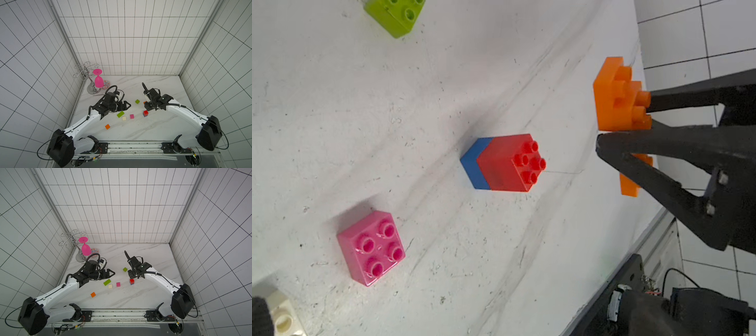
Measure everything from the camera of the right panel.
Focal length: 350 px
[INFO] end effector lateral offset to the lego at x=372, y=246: left 5.1 centimetres
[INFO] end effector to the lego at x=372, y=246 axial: 10.0 centimetres
